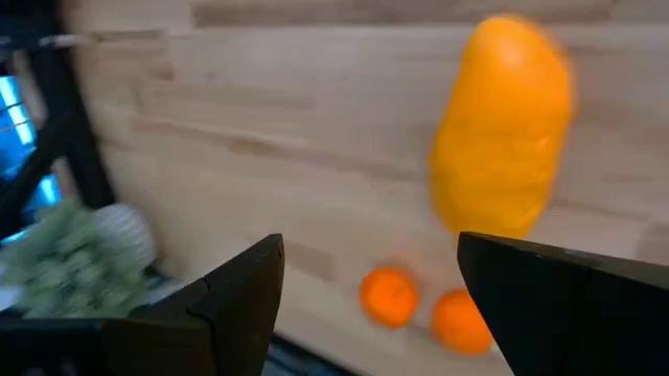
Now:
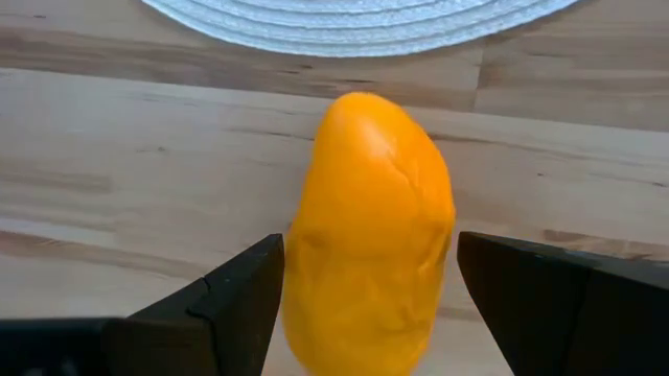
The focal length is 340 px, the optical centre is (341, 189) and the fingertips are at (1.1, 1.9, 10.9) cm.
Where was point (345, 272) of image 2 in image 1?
[478, 144]
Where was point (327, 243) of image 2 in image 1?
[471, 126]
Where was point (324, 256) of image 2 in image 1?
[465, 134]
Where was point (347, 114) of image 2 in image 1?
[488, 36]
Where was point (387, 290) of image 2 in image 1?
[510, 157]
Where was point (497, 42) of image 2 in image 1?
out of view
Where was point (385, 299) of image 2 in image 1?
[509, 162]
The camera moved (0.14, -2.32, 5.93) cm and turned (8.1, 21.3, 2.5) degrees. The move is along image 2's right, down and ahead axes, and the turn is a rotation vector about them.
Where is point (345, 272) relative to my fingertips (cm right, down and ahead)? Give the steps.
In image 1: (478, 144)
Lens distortion: small
Without the rotation = (478, 144) rotated by (-8.1, -21.3, -2.5) degrees = (343, 192)
Parallax in y = 192 - 272 = -80 px
Pixels from centre = 192 - 189 = 3 px
Depth = (focal length · move down - pixels from centre · move ahead) / parallax = (340 · (-2.32) - 3 · 5.93) / (-80) = (-788.8 - 17.79) / (-80) = -806.59 / (-80) = 10.1 cm
Right of the camera = (x - centre x) · depth / focal length = (345 - 341) · 10.1 / 340 = 0.1 cm
Down from the camera = (y - centre y) · depth / focal length = (272 - 189) · 10.1 / 340 = 2.5 cm
From the fingertips = (right, down, depth) - fingertips = (0.1, 2.5, 10.1) - (1.1, 1.9, 10.9) = (-1.0, 0.6, -0.8) cm
Between the fingers? yes
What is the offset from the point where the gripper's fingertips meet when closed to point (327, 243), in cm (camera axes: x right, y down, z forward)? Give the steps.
In image 1: (471, 126)
Lens distortion: small
Without the rotation = (471, 126) rotated by (-8.1, -21.3, -2.5) degrees = (336, 175)
Parallax in y = 175 - 243 = -68 px
Pixels from centre = 175 - 189 = -14 px
Depth = (focal length · move down - pixels from centre · move ahead) / parallax = (340 · (-2.32) - (-14) · 5.93) / (-68) = (-788.8 - (-83.02)) / (-68) = -705.78 / (-68) = 10.4 cm
Right of the camera = (x - centre x) · depth / focal length = (327 - 341) · 10.4 / 340 = -0.4 cm
Down from the camera = (y - centre y) · depth / focal length = (243 - 189) · 10.4 / 340 = 1.7 cm
From the fingertips = (right, down, depth) - fingertips = (-0.4, 1.7, 10.4) - (1.1, 1.9, 10.9) = (-1.5, -0.2, -0.5) cm
Between the fingers? yes
